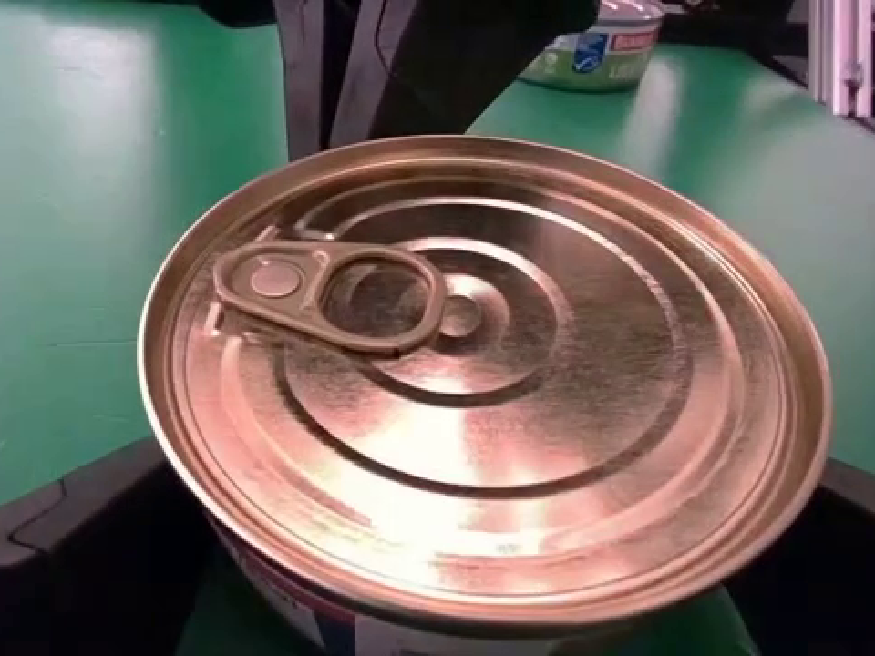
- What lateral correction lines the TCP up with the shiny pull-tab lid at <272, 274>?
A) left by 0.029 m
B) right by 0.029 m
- A
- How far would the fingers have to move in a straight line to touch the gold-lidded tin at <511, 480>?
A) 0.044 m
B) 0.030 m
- A
